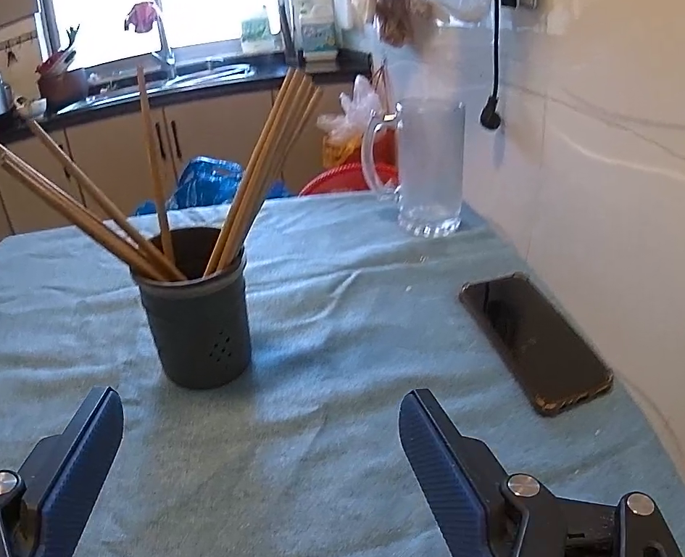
Judge whether the wrinkled pale green towel cloth @ [341, 498] lies more than 10 cm away from the camera. (yes/no) yes
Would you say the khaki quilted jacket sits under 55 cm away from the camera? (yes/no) I can't find the khaki quilted jacket in this picture.
How far is the point at [177, 52] located from the dark grey cylindrical utensil holder @ [205, 323] (centimeters)? The actual distance between the point at [177, 52] and the dark grey cylindrical utensil holder @ [205, 323] is close to 188.8 cm.
What's the difference between how far the point at [198, 196] is and how far the point at [503, 396] is from the camera (centimeters)? Taking the point at [503, 396] as the reference, the point at [198, 196] is farther away by 61.8 cm.
